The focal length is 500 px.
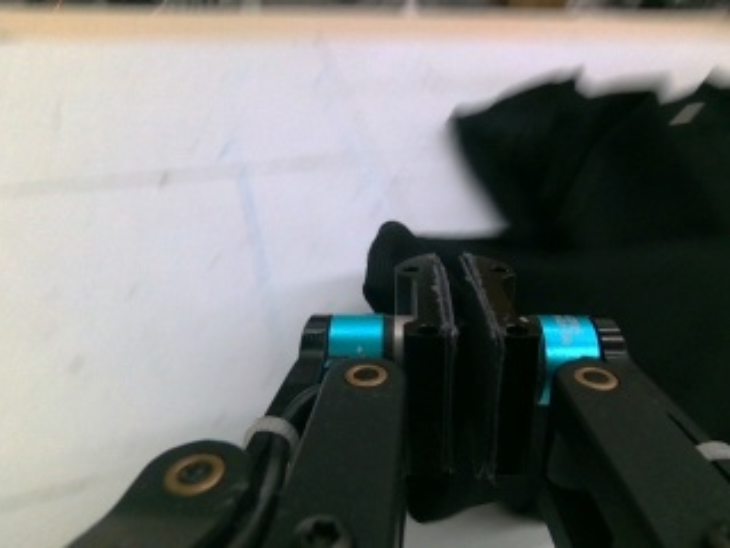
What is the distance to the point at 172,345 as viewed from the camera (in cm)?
16.7

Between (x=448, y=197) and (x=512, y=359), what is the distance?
6.43 inches

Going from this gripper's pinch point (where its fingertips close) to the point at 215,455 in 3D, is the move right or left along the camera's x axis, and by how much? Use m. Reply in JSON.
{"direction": "left", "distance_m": 0.036}

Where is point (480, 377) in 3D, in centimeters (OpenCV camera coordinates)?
(1.9, 1.7, 8.1)

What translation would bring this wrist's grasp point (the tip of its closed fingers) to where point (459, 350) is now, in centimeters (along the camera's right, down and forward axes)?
(-0.2, 0.8, -2.3)

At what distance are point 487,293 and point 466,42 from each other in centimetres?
31.8

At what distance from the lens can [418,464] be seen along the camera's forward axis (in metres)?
0.082

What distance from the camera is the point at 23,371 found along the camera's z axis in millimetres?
157

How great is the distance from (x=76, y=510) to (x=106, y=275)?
82 mm

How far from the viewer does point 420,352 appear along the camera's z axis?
0.080 m

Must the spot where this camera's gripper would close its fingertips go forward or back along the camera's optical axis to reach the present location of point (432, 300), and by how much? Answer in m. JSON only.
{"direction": "back", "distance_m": 0.022}

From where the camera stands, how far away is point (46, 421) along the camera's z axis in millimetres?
147

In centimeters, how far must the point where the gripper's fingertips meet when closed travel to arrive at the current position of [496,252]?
9.4

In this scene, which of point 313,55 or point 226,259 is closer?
point 226,259

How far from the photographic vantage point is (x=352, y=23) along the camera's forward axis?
354 mm

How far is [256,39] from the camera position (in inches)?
12.55

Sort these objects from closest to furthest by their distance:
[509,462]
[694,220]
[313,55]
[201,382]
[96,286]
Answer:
1. [509,462]
2. [201,382]
3. [96,286]
4. [694,220]
5. [313,55]

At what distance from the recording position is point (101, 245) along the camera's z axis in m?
0.194

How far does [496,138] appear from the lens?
0.805ft

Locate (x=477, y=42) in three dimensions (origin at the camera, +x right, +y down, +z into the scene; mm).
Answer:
(83, -169, 353)

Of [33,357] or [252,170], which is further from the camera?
[252,170]

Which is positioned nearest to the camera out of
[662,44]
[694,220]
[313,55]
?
[694,220]

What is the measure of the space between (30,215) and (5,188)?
0.071 ft

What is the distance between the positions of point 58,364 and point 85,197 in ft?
0.265

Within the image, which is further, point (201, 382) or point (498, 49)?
point (498, 49)

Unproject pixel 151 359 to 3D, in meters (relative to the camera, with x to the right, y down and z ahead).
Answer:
(-0.068, 0.027, 0.163)

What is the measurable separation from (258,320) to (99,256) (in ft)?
0.218
